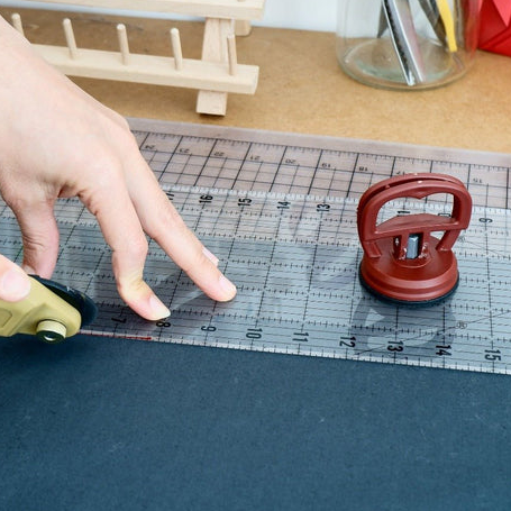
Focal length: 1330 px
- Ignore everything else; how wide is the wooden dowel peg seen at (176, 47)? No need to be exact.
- 6 mm
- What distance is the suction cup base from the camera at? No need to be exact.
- 773 mm
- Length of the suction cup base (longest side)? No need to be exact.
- 52 mm
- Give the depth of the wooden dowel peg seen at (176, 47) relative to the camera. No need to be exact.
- 918 mm
